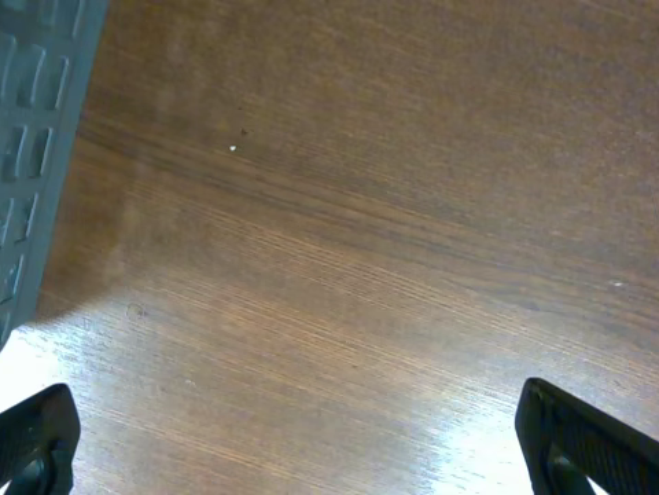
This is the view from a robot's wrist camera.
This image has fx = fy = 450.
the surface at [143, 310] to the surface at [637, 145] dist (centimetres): 31.8
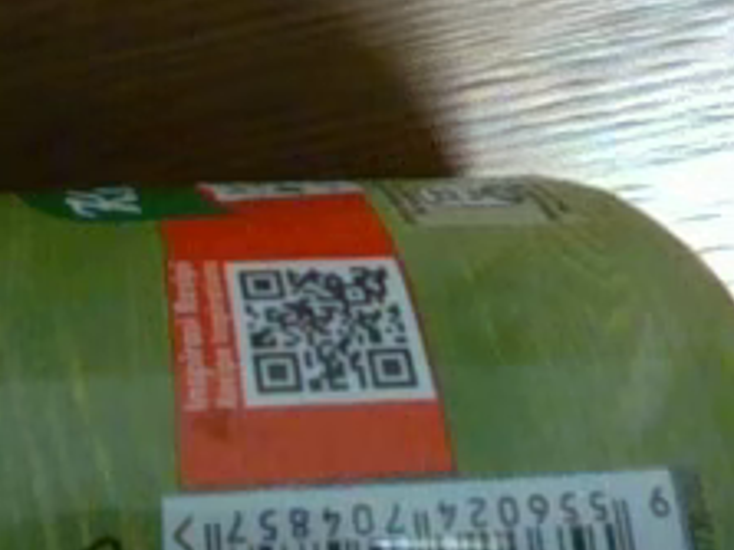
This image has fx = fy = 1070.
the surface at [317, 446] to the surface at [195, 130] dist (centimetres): 5.1
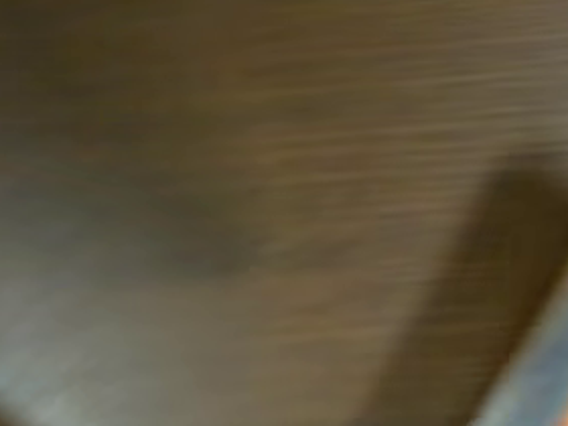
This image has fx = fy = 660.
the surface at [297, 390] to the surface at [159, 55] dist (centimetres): 7.0
